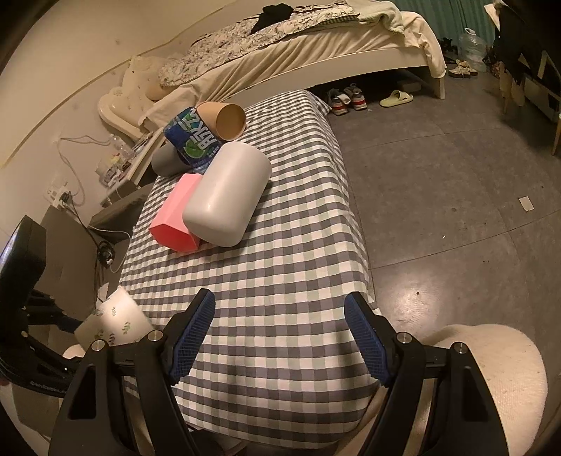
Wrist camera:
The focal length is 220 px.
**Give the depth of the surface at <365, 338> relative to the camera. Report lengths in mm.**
82 millimetres from the camera.

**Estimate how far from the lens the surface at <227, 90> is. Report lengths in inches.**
Depth: 39.4 inches.

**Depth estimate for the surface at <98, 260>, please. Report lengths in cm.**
Estimated at 78.4 centimetres.

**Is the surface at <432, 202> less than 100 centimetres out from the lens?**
Yes.

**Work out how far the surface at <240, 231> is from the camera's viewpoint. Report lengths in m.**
It's 0.209 metres away.

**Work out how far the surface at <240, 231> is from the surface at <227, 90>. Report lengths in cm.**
It comes to 117.1 centimetres.

